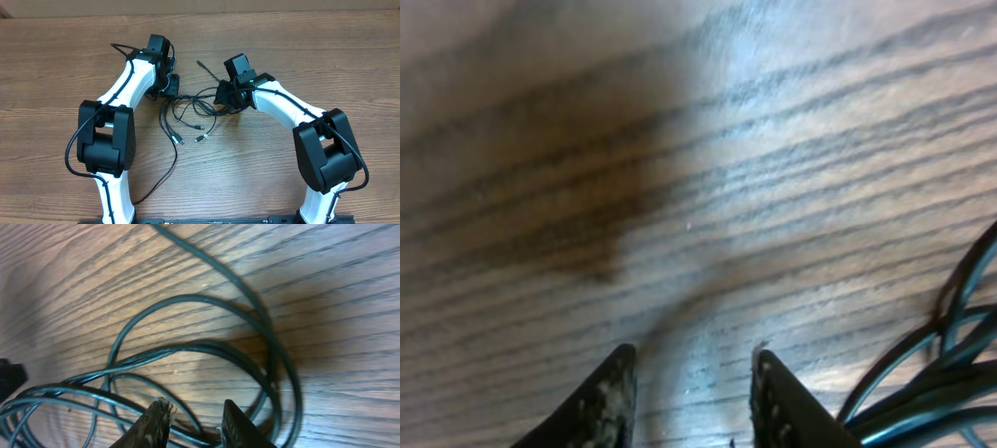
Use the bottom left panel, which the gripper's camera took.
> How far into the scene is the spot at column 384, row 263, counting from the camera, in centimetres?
Roughly 8.2 centimetres from the viewpoint.
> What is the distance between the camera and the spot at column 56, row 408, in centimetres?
Estimated at 20.4 centimetres.
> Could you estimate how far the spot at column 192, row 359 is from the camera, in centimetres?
Approximately 12.8 centimetres.
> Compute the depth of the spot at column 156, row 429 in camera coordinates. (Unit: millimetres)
About 67 millimetres from the camera.
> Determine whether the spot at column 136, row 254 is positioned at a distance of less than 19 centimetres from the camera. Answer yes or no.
Yes
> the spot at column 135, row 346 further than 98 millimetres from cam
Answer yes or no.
Yes
